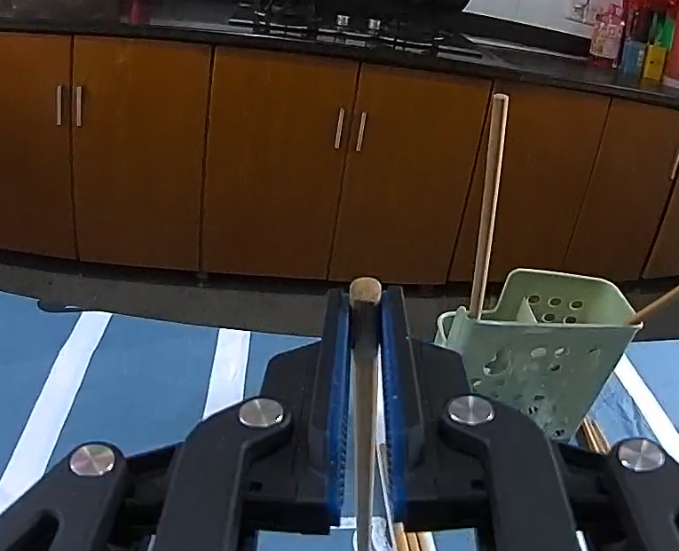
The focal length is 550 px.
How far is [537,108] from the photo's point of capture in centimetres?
144.2

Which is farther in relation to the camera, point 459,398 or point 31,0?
point 31,0

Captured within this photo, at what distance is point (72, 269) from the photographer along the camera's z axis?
1563 millimetres

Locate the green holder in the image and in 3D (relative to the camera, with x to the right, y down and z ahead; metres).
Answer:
[531, 364], at (0.125, 0.062, 0.345)

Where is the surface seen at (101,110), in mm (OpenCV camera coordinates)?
(-628, -405, 1286)

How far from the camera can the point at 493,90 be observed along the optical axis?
1397 millimetres

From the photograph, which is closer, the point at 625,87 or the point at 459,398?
the point at 459,398

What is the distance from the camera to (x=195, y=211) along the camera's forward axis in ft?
4.86

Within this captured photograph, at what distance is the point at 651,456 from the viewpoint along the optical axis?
0.07 metres

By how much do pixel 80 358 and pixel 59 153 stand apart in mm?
1129

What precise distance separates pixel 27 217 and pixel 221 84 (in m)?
0.72

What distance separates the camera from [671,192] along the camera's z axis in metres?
1.67

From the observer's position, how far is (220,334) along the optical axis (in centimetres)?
48.9

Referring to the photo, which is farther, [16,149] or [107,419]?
[16,149]

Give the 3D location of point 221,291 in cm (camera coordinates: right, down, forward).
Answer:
(-35.3, 5.4, 162.2)

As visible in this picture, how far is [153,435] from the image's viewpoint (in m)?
0.38

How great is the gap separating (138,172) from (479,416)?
1460 mm

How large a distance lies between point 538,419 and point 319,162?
3.813ft
